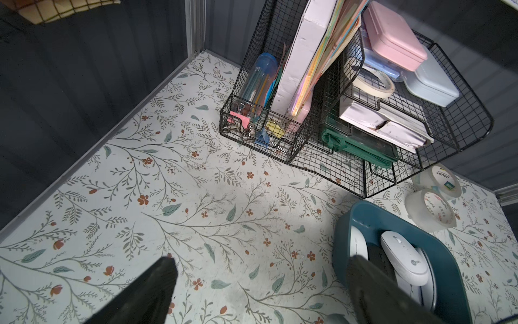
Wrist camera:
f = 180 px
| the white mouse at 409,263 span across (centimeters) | 5.8 |
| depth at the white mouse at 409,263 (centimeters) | 34.5 |
